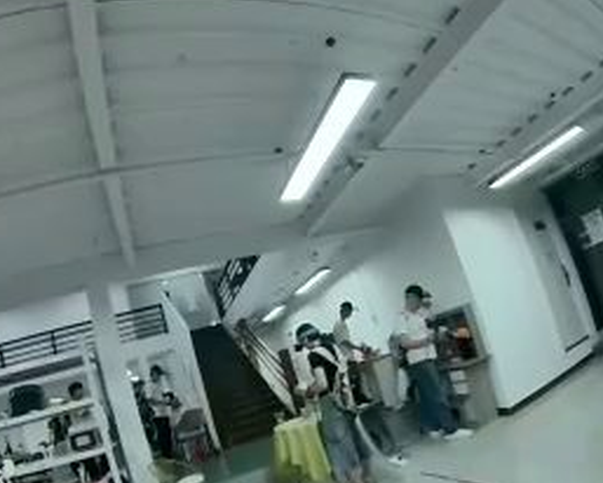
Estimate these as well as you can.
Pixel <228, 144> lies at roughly 2.66 m from the camera.
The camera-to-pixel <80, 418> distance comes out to 2.51 m.
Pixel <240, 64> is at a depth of 2.05 m.
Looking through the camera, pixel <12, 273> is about 2.96 m away.
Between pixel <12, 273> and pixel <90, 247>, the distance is 0.89 m.
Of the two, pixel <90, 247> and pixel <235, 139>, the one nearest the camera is pixel <235, 139>.
